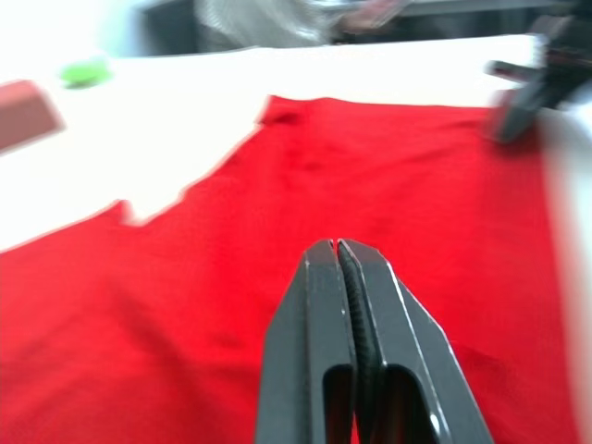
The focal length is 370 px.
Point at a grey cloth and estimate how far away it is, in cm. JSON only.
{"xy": [233, 23], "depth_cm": 88.1}
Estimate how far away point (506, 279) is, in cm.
19.2
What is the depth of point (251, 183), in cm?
30.3
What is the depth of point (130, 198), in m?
0.325
